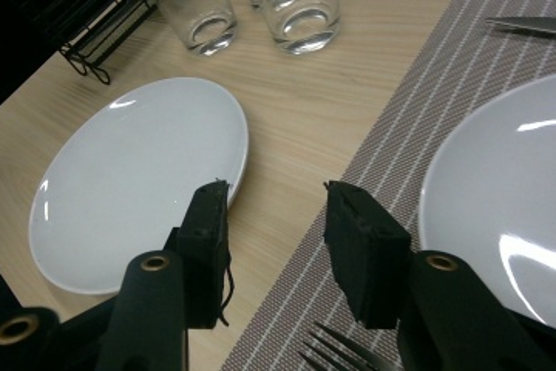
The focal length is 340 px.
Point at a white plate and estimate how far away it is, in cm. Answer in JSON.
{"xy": [161, 142], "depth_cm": 30.3}
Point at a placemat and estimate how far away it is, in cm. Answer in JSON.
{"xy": [476, 59], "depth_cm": 23.8}
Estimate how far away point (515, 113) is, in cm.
19.2
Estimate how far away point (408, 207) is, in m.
0.20
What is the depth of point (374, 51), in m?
0.28
